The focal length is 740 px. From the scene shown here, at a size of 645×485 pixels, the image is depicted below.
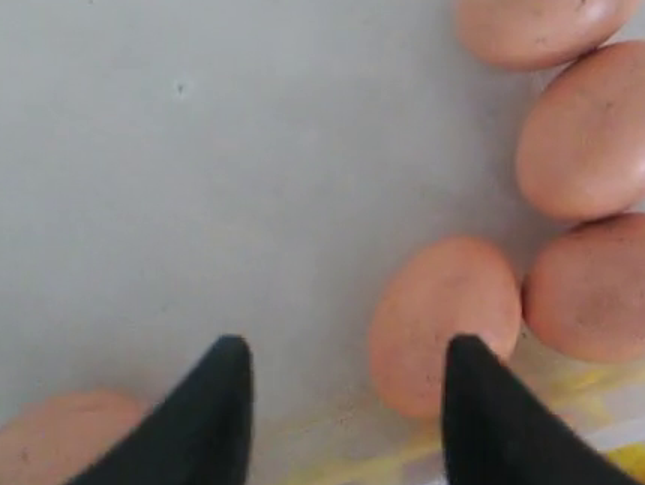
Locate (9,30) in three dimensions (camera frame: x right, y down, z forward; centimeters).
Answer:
(-10.2, -6.9, 24.3)

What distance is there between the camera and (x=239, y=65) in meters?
0.24

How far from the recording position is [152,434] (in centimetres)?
8.7

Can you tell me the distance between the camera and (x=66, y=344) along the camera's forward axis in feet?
0.85

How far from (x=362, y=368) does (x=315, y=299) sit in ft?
0.09

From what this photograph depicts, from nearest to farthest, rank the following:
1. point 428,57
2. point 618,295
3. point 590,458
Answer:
point 590,458 < point 618,295 < point 428,57

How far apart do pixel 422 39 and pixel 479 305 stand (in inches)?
3.51

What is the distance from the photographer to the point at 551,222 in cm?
24.2

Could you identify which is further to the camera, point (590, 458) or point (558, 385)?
point (558, 385)

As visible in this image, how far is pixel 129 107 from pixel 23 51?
1.51 inches

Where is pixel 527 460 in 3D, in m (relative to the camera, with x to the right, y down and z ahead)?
(0.023, 0.024, 0.084)

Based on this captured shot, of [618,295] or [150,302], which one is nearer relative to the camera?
[618,295]

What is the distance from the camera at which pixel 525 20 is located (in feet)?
0.64

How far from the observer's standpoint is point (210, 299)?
0.25m

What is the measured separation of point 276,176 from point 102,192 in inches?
2.29

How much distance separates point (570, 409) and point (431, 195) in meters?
0.08

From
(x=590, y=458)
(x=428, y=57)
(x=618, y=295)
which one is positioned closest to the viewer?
(x=590, y=458)

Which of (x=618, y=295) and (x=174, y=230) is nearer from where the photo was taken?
(x=618, y=295)

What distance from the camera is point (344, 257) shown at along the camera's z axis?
0.817ft

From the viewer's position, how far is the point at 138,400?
0.851ft

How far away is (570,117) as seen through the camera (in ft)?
0.66

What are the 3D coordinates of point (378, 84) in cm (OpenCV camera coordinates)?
(1.8, -5.2, 24.0)

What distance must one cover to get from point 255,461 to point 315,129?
115 mm
